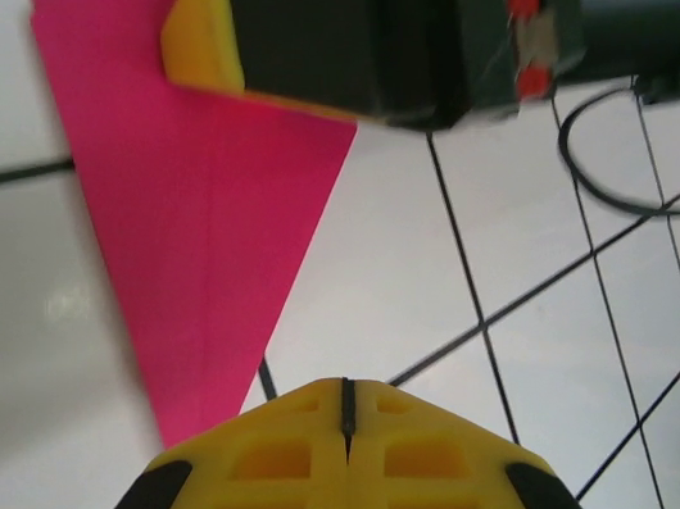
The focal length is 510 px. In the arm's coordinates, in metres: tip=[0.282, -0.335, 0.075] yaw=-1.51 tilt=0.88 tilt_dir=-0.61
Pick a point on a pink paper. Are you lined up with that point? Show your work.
Pink paper: at (208, 189)
Where the gripper would land, going straight down: (211, 373)
Offset right in the image: about -0.004 m
Offset up in the image: about 0.053 m
Image right, in the arm's axes = (cos(yaw), sin(yaw)) = (cos(-1.51), sin(-1.51)) = (0.061, -0.998)
Image up, in the arm's axes = (-sin(yaw), cos(yaw)) = (0.998, 0.061)
Move = offset right * image right + offset up * image up = -0.004 * (0.061, -0.998) + 0.053 * (0.998, 0.061) = (0.053, 0.007) m
New position = tip + move = (0.282, -0.335) + (0.053, 0.007) = (0.335, -0.328) m
Length of the move = sqrt(0.053^2 + 0.007^2) = 0.053 m
Lined up (within 0.02 m)? 0.053 >= 0.02, so no
